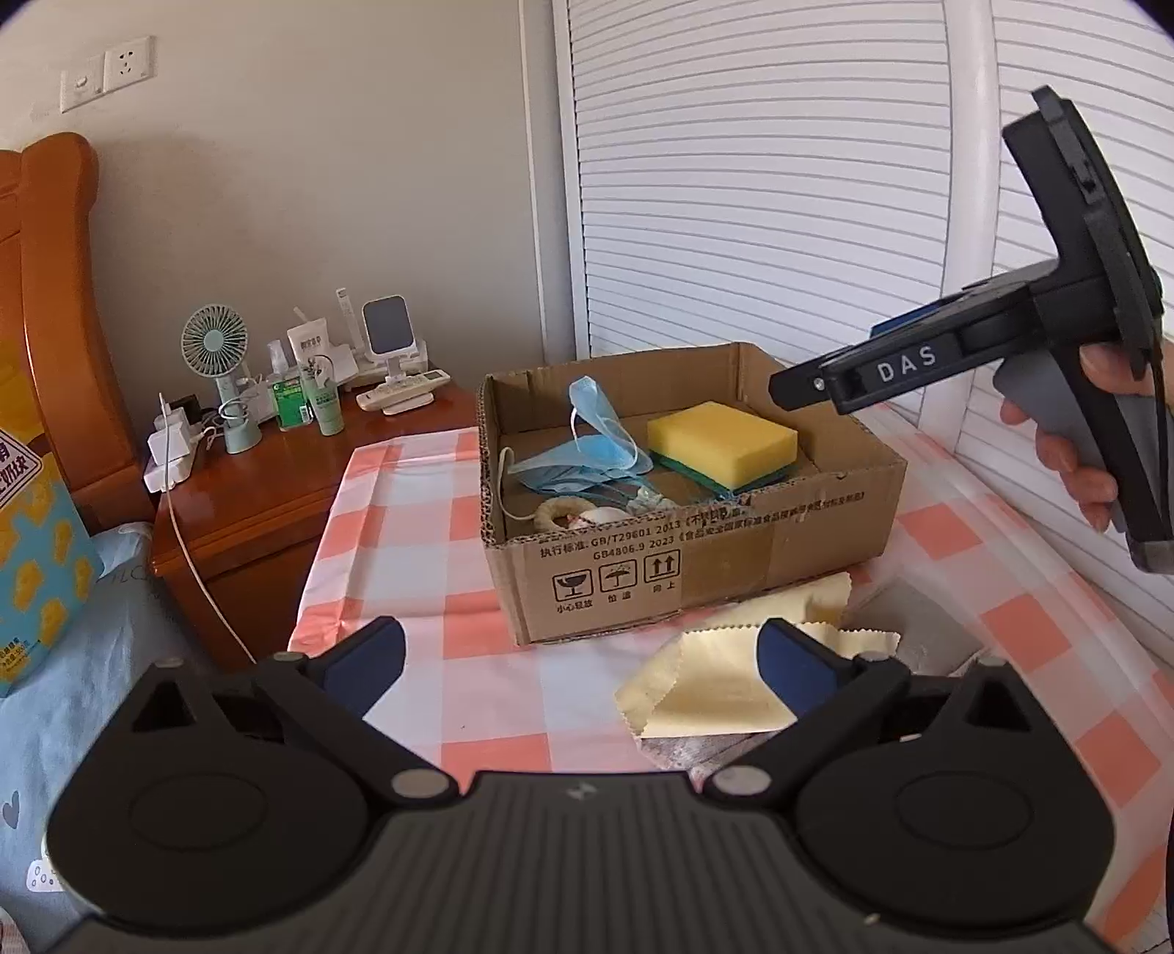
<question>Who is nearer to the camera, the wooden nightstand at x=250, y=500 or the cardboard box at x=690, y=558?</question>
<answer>The cardboard box</answer>
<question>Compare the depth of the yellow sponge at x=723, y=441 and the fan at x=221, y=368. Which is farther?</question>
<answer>The fan</answer>
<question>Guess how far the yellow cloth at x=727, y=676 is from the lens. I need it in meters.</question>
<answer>0.246 meters</answer>
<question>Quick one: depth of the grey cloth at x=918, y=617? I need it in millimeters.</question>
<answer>271 millimeters</answer>
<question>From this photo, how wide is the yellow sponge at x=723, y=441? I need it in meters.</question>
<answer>0.111 meters</answer>
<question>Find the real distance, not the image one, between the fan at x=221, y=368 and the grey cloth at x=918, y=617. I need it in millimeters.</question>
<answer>809 millimeters</answer>
